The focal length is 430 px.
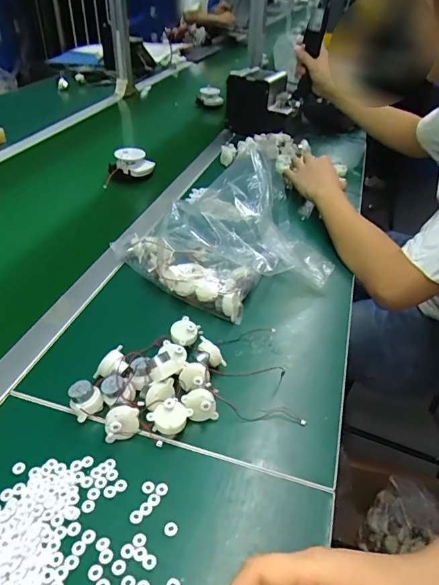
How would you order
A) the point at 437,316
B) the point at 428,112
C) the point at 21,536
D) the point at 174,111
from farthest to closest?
the point at 174,111
the point at 428,112
the point at 437,316
the point at 21,536

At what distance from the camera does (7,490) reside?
14.88 inches

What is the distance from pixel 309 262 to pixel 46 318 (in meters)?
0.378

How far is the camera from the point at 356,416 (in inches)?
56.86

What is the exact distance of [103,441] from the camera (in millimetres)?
422

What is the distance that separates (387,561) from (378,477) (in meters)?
0.809

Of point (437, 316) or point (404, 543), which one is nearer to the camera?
point (437, 316)

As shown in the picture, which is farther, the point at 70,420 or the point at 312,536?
the point at 70,420

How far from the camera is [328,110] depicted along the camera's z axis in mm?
1161

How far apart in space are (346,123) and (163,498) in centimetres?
110.7

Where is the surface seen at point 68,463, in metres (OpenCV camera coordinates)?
(-0.143, 0.161, 0.404)

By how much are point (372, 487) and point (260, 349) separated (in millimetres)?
686

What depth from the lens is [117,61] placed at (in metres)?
1.365

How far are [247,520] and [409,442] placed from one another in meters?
1.252

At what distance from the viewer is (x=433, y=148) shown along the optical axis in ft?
3.117

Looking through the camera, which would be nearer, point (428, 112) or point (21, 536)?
point (21, 536)

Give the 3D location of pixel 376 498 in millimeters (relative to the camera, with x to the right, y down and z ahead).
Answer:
(368, 485, 1007)

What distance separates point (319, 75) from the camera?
1020 millimetres

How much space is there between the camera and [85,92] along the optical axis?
143.2 cm

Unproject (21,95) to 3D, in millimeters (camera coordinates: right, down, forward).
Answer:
(-654, -651, 1416)

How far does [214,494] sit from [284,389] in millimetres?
145

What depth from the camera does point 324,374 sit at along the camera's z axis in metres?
0.503

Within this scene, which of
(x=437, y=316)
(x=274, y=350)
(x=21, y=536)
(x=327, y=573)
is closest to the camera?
(x=327, y=573)
